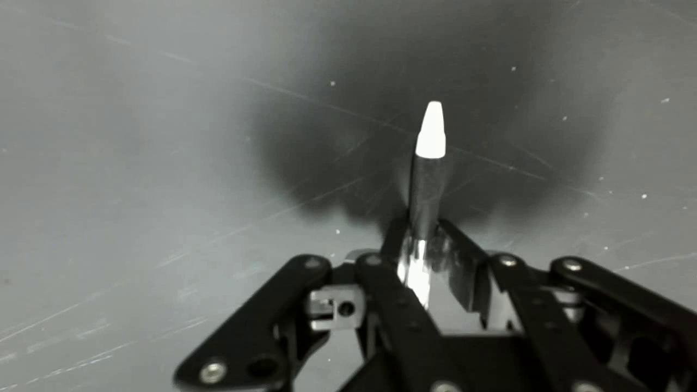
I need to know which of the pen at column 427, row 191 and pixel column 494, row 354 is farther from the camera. The farther one is the pen at column 427, row 191.
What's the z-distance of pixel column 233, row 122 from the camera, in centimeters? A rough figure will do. 15 cm from the camera.
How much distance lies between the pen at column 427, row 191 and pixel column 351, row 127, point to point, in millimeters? Somewhere around 38 mm.
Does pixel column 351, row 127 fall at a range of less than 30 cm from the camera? Yes
